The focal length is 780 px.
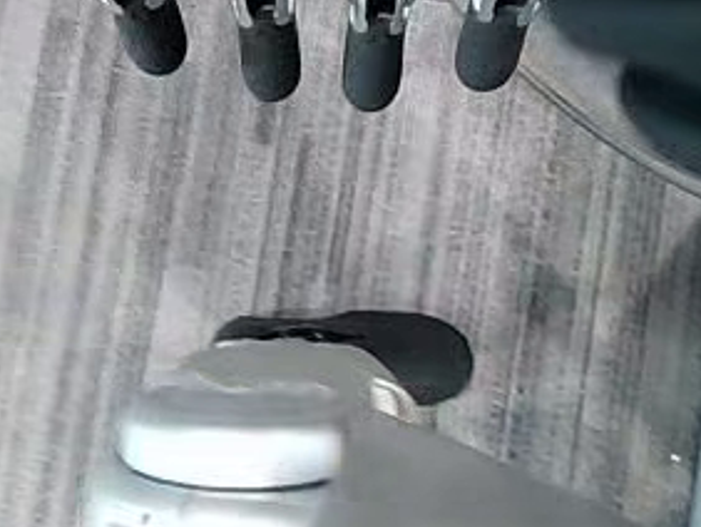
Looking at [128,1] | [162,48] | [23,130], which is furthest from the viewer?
[23,130]

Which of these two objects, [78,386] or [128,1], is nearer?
[128,1]

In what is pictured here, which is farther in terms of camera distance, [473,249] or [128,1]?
[473,249]

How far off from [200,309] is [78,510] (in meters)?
0.16

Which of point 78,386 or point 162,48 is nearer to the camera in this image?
point 162,48

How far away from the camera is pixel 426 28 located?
1.755 ft

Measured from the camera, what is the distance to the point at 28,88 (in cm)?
53.5

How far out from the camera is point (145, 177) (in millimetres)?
538

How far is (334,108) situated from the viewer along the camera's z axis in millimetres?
538

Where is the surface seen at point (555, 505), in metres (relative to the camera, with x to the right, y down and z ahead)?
(0.046, 0.054, 0.184)

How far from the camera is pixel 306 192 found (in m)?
0.54

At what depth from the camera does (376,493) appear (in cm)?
19.1

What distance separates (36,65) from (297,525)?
1.389 ft

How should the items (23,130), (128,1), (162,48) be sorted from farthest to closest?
(23,130) > (162,48) > (128,1)

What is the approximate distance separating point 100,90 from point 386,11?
0.42 m

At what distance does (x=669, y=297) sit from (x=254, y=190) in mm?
296

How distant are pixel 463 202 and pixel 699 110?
0.46 meters

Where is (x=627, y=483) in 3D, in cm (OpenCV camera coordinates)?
(18.9, 14.9, 55.3)

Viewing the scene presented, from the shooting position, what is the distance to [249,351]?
336 millimetres

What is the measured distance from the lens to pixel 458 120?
539mm

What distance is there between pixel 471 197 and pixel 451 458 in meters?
0.34

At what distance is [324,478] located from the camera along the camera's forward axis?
0.24 meters

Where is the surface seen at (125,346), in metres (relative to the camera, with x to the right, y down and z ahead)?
(-0.155, 0.057, 0.542)
